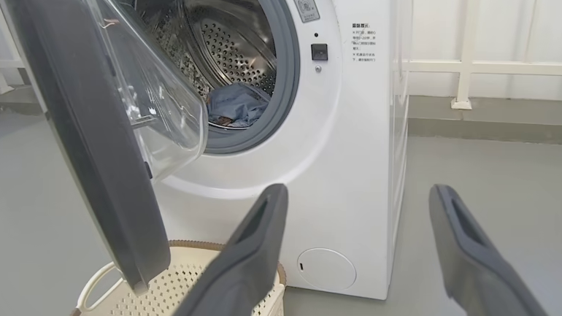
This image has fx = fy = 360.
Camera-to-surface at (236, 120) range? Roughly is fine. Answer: roughly 71 cm
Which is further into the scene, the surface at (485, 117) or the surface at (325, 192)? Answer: the surface at (485, 117)
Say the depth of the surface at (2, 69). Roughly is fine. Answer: roughly 166 cm
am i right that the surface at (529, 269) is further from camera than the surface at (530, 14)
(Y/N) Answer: N
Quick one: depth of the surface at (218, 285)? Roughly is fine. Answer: roughly 7 cm
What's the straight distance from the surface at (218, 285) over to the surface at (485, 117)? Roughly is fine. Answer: roughly 116 cm
